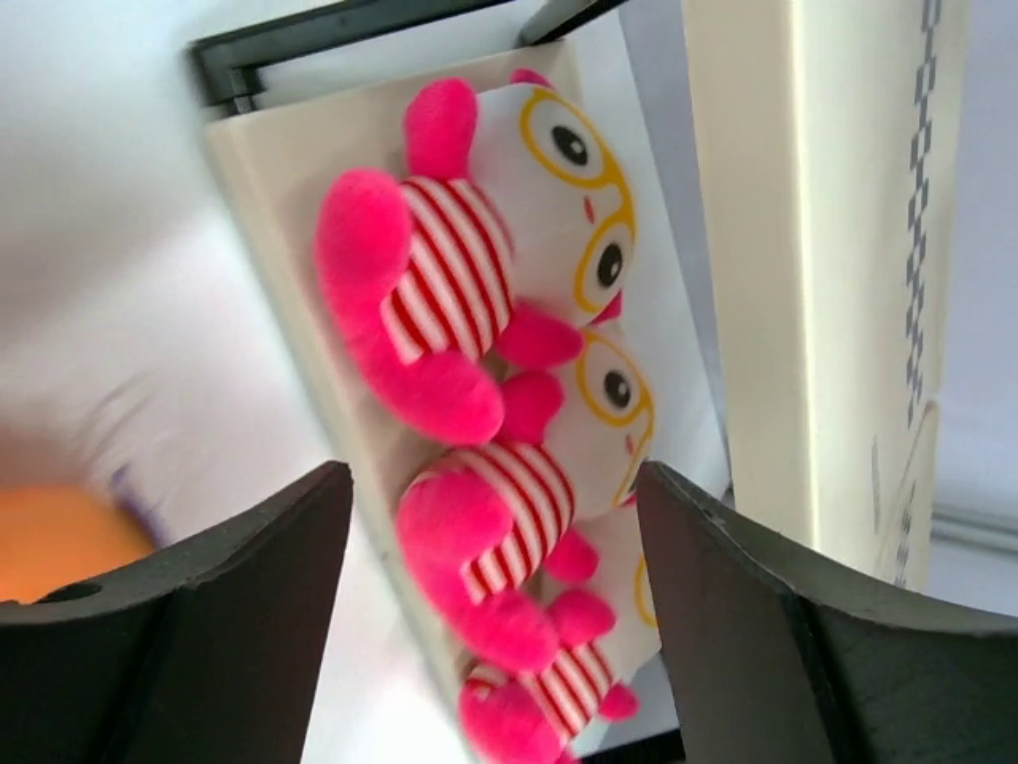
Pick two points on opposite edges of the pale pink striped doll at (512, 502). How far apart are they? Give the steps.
True size ≈ 17.1 cm
Edges: (453, 631), (593, 326)
Size in pixels = √((593 − 453)² + (631 − 326)²) = 336 px
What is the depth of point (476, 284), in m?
0.259
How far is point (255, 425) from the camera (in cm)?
28.8
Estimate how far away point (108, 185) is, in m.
0.232
